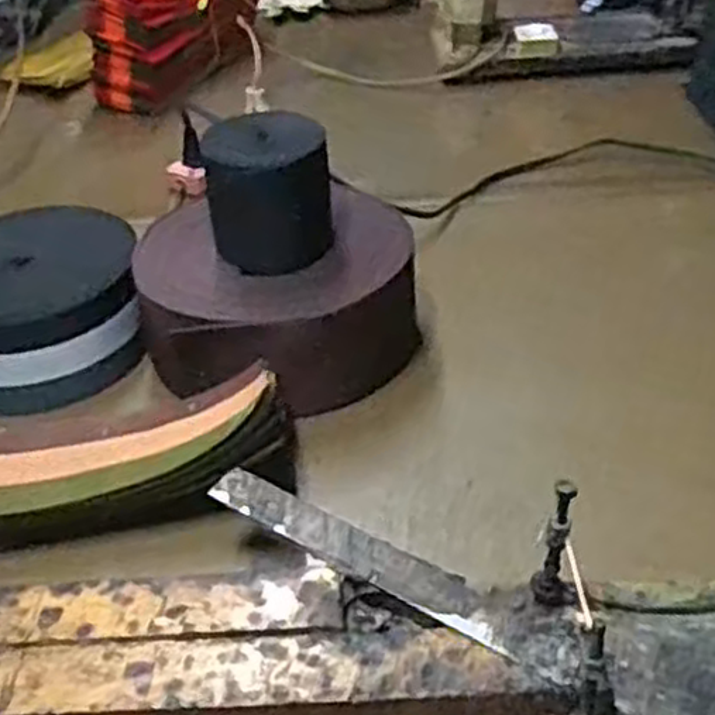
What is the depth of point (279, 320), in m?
0.64
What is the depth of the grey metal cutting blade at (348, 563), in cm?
48.9
